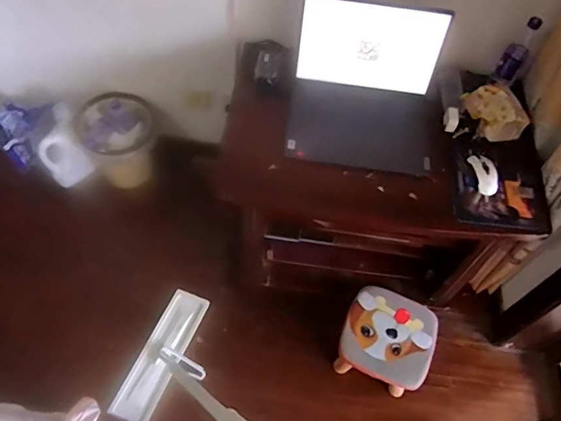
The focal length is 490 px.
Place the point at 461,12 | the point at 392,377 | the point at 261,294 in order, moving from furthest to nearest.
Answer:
the point at 261,294, the point at 392,377, the point at 461,12

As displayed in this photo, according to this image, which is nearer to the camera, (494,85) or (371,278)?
(494,85)

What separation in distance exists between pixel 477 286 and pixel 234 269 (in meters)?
0.76

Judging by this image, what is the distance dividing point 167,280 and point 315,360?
0.52 metres

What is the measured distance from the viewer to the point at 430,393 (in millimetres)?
1625

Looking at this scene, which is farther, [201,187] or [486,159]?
[201,187]

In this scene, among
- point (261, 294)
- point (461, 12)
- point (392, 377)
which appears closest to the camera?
point (461, 12)

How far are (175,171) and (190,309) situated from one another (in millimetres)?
451

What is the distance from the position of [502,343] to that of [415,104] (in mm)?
791

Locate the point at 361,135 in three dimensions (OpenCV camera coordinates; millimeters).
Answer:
(207, -193, 1256)

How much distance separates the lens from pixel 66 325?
161.2cm

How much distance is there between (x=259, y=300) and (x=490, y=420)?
0.80 metres

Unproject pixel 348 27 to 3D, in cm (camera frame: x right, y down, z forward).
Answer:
(16.2, -43.5, 115.9)

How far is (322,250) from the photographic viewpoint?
4.751ft

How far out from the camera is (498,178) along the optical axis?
1.12 m

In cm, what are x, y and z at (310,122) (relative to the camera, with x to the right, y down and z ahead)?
(7.7, -22.5, 125.7)

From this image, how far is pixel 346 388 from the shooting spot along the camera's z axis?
1.37 metres

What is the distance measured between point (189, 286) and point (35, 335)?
0.57m

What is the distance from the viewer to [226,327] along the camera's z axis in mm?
1485

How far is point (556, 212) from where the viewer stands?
3.723ft

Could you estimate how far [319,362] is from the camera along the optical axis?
1403 millimetres

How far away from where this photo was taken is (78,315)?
1.62 meters
